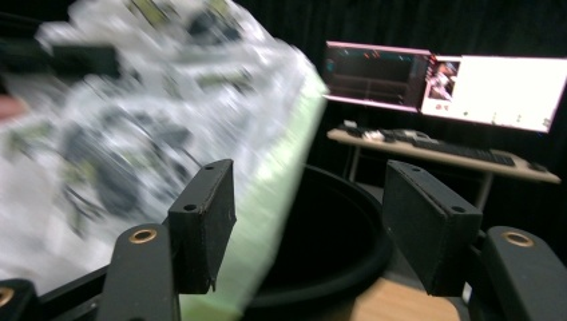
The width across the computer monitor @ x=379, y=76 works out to 0.36 m.
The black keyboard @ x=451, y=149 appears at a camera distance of 1.47 m.
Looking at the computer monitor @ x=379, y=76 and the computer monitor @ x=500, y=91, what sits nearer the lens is the computer monitor @ x=500, y=91.
